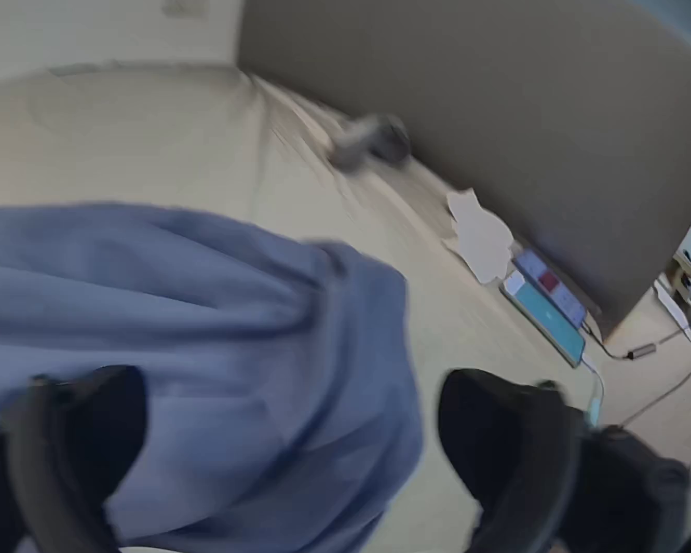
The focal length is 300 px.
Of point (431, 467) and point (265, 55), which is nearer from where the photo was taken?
point (431, 467)

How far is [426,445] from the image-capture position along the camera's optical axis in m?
0.18

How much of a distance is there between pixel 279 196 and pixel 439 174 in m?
0.38

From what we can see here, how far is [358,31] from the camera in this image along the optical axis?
52.7 centimetres

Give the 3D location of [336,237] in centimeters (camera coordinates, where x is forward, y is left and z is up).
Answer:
(30.5, 0.9, 4.1)

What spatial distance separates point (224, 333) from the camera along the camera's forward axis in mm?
178

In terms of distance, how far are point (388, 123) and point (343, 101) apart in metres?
0.24

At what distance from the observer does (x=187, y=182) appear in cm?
28.0

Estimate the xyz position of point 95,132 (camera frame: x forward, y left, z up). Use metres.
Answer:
(0.280, 0.353, 0.197)

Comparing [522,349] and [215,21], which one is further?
[215,21]

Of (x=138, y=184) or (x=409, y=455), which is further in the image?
(x=138, y=184)

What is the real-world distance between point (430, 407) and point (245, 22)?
1.25m

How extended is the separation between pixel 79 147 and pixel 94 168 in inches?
2.80

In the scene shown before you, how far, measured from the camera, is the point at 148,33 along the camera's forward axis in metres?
0.65

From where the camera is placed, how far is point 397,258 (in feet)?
1.04

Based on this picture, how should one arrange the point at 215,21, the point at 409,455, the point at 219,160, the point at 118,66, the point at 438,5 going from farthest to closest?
the point at 215,21, the point at 118,66, the point at 438,5, the point at 219,160, the point at 409,455

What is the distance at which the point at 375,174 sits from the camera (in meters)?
0.44

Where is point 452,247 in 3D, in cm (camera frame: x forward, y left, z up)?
(36.8, -13.8, 3.3)

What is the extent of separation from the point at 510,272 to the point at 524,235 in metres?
0.15

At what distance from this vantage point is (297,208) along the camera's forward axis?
0.32 m

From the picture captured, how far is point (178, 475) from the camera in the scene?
0.11m

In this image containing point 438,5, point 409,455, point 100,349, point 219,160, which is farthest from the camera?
point 438,5

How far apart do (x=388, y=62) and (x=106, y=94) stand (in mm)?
605
